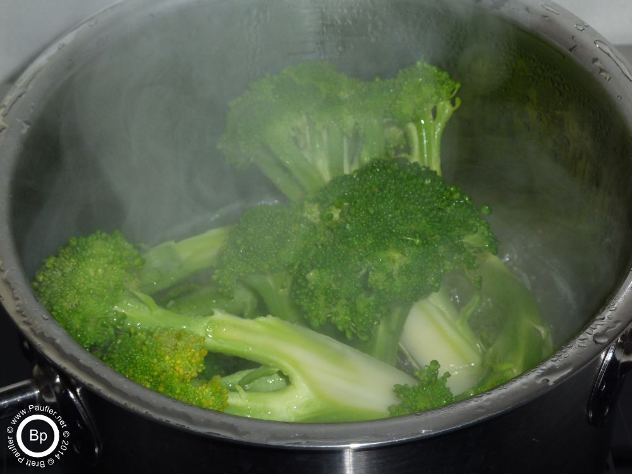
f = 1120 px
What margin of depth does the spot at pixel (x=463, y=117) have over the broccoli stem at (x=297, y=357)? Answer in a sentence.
The spot at pixel (x=463, y=117) is more remote from the camera than the broccoli stem at (x=297, y=357) by 6.3 centimetres.
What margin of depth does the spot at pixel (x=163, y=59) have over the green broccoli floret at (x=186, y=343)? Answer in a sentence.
The spot at pixel (x=163, y=59) is more remote from the camera than the green broccoli floret at (x=186, y=343) by 5.1 centimetres.
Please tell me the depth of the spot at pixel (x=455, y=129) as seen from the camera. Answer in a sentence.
The depth of the spot at pixel (x=455, y=129) is 40.7 centimetres.
